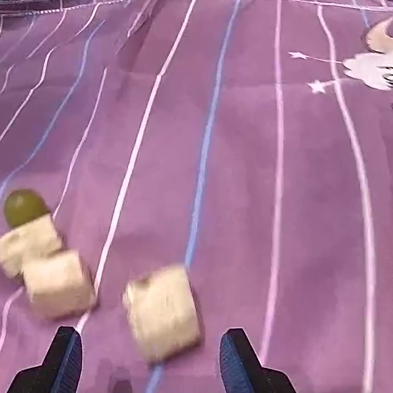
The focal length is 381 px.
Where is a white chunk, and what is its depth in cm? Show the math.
Position in the image: (164, 319)
Opposite edges: (151, 273), (175, 356)
Size in pixels = sqrt((175 - 151)^2 + (356 - 273)^2) = 86 px
Real size ≈ 3.6 cm
Depth = focal length * real size / size in pixels = 381 * 3.6 / 86 = 15.9 cm
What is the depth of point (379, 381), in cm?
12.9
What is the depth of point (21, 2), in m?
0.380
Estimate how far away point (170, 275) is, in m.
0.151
